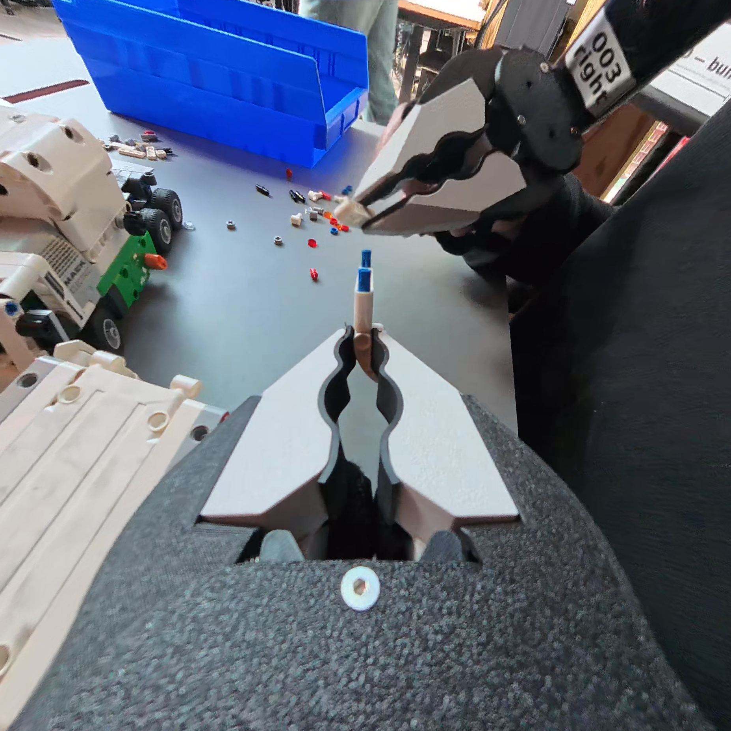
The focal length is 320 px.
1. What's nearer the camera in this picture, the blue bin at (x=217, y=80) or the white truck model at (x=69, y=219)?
The white truck model.
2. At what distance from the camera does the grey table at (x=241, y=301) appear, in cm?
23.9 centimeters.
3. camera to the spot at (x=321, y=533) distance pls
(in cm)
15.1 centimeters.
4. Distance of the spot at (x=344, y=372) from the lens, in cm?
10.7 centimeters.
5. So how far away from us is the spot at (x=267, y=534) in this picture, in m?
0.061 meters.
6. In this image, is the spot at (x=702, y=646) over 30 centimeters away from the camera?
No.
